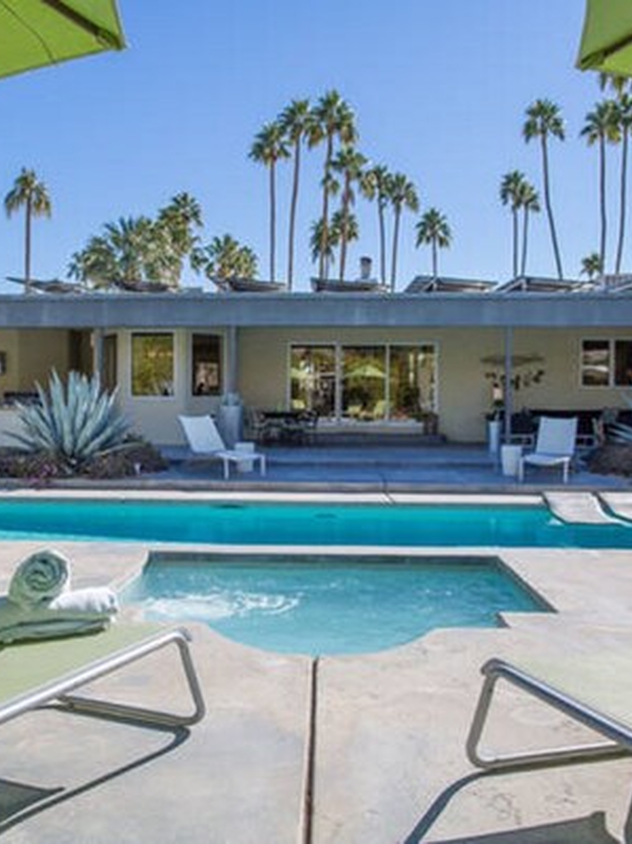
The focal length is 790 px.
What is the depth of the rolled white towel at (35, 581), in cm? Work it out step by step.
Endpoints: (10, 577), (71, 577)
Physical size: about 21.8 cm
Size in the image = 71 - 10 = 61 px
Distance from the camera = focal length * physical size / size in the image = 790 * 21.8 / 61 = 282.3 cm
